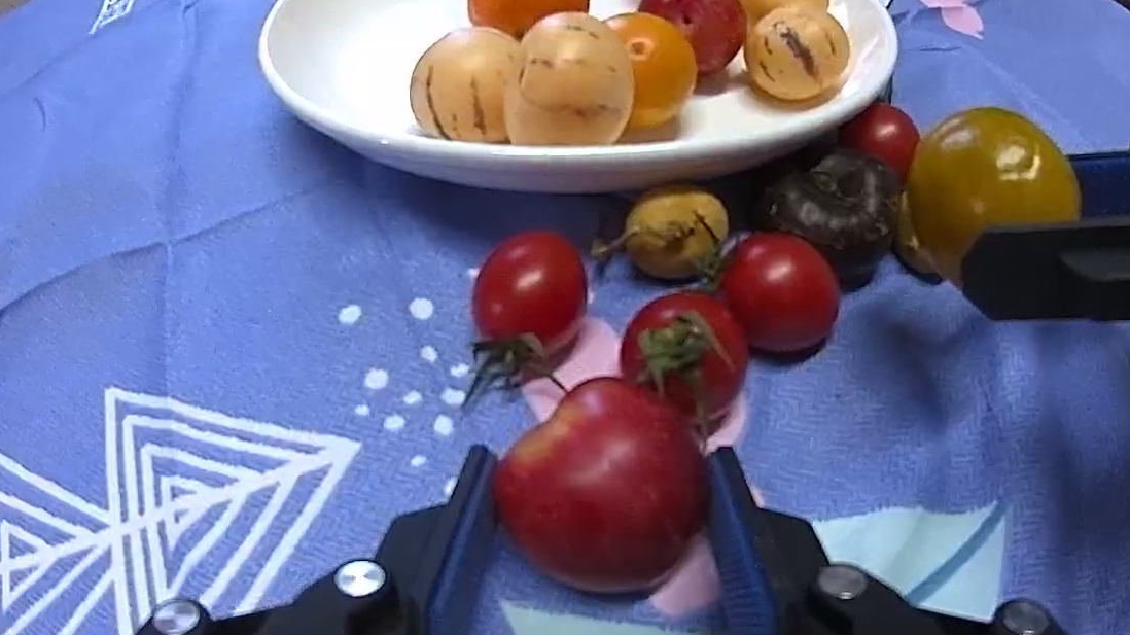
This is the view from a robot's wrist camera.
> If the camera moved only as far as the dark fruit @ (831, 207) is away, would it still fall short of the yellow-green tomato @ (991, 190)?
no
> Raising the minimum range of a depth filter until one of the yellow fruit @ (675, 231) or the big red tomato @ (599, 483) is dropped, which goes first?
the big red tomato
> If someone denied that the yellow-green tomato @ (991, 190) is farther from the camera than the dark fruit @ (831, 207), would they be right or wrong?
right
> Supposing the image were spun a quarter turn twice, would the yellow-green tomato @ (991, 190) lie to the right or left of the big red tomato @ (599, 483)?
left
> Someone directly in front of the camera, looking back at it, wants to face the dark fruit @ (831, 207). Should they turn left or right?
left
> A horizontal scan of the image sees the yellow-green tomato @ (991, 190) before the big red tomato @ (599, 483). At which edge, left or right, does the scan finish?
left
